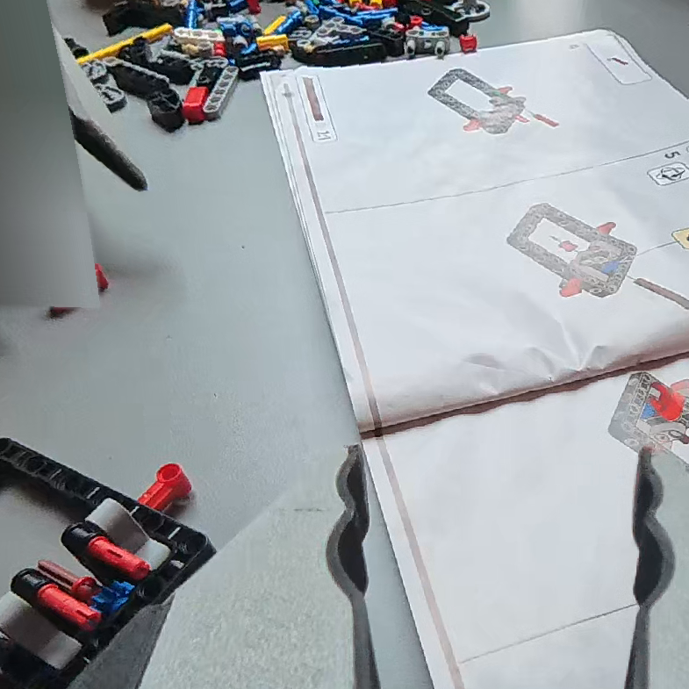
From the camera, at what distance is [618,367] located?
228 millimetres

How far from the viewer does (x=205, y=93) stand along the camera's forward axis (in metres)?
0.42

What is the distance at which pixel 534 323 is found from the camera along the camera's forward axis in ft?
0.81

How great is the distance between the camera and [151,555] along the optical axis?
20.2cm

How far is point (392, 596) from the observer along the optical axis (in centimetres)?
18.7

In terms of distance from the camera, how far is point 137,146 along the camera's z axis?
400mm

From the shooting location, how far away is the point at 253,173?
36.8 cm
